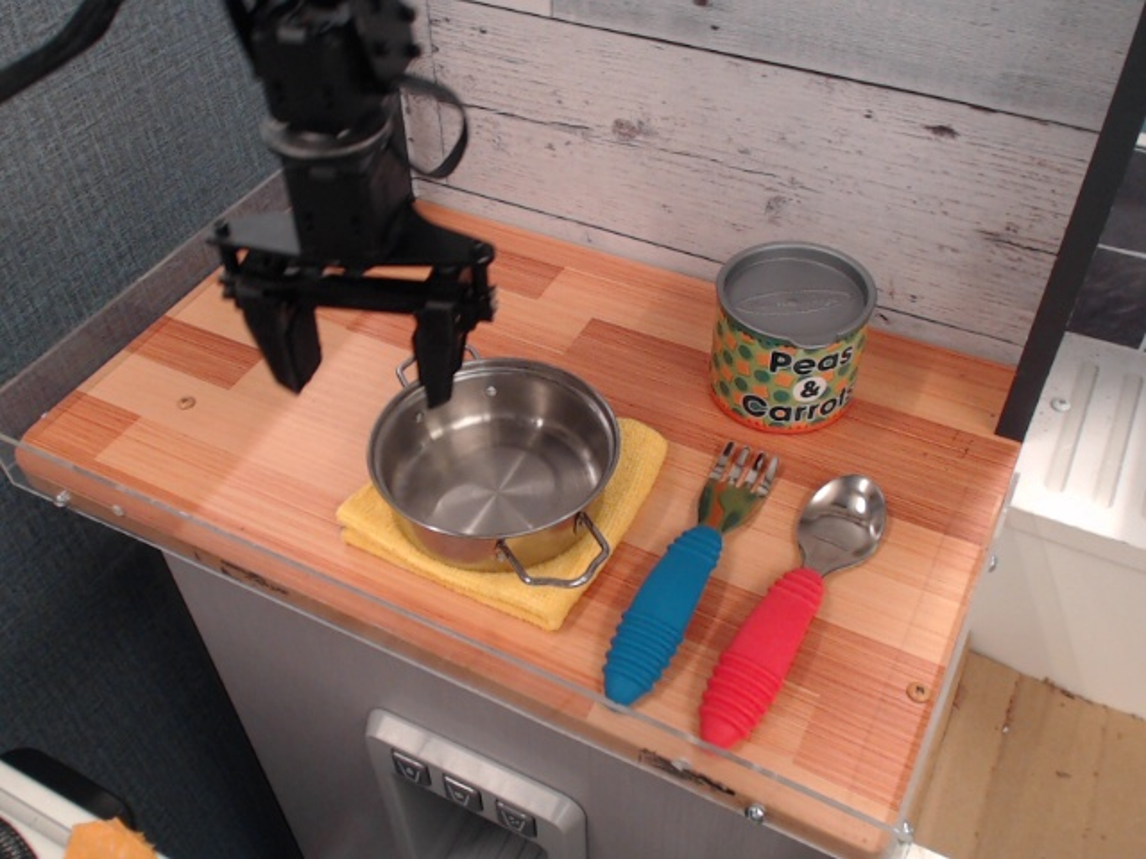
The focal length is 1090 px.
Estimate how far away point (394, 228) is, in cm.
38.6
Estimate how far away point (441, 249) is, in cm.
37.6
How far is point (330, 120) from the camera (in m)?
0.34
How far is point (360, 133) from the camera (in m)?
0.34
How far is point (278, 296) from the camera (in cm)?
39.1
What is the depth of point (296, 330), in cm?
41.1
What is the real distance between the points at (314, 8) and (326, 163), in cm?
4.6
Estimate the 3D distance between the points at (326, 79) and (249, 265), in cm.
8.8
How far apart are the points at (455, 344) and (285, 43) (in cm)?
11.6
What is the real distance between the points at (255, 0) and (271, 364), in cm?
13.1
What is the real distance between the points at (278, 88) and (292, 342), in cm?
10.5
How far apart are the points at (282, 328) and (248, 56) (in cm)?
9.9
